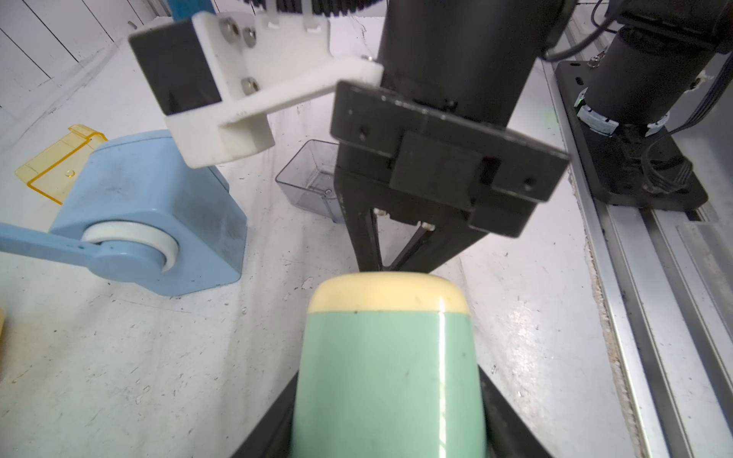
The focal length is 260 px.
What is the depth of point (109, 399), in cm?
14.0
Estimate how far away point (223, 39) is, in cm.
8.6
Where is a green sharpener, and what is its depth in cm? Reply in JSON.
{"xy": [388, 376], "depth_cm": 6.4}
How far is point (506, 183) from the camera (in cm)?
7.1
